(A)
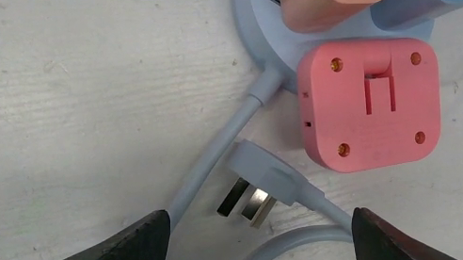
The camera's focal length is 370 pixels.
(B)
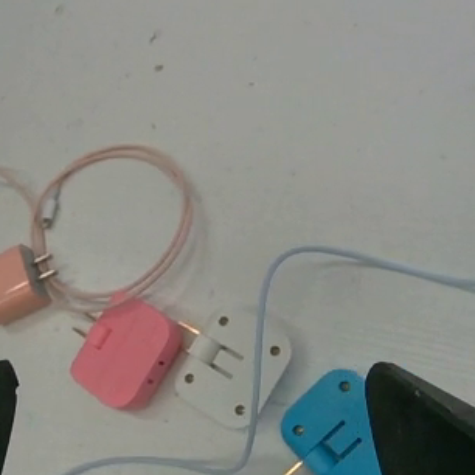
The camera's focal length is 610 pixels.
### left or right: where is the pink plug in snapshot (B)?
left

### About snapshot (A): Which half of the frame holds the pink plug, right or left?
right

